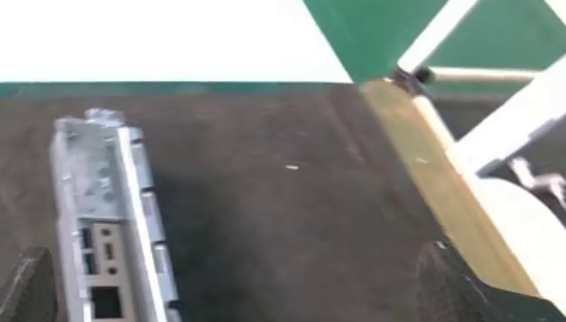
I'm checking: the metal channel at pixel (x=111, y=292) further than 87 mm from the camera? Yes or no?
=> Yes.
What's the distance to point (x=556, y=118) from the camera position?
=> Roughly 49.0 cm.
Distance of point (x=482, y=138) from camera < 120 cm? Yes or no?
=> Yes.
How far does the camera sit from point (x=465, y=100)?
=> Roughly 131.5 cm.
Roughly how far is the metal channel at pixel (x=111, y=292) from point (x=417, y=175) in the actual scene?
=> Roughly 20.7 cm.
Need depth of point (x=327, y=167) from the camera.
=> Roughly 33.6 cm.
